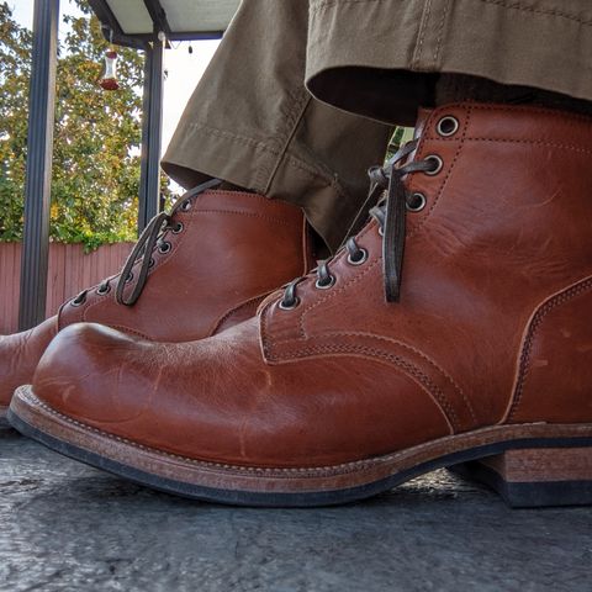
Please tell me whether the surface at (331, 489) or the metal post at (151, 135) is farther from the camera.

the metal post at (151, 135)

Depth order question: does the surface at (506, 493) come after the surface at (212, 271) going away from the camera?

no

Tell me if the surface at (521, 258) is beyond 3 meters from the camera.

no

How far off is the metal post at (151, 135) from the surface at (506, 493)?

3.42 meters

